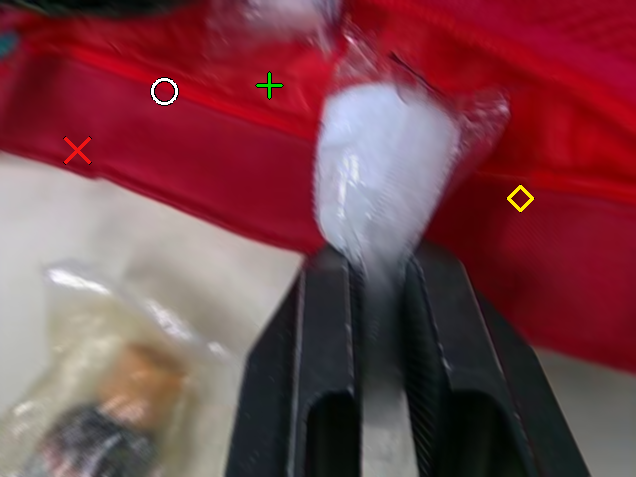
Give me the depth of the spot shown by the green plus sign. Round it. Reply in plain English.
Depth: 14 cm.

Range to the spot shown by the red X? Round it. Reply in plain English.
The camera is 16 cm from the spot shown by the red X.

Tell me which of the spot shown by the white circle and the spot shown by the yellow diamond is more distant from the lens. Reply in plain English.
The farther one is the spot shown by the white circle.

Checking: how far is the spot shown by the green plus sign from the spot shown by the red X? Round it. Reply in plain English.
roughly 7 cm

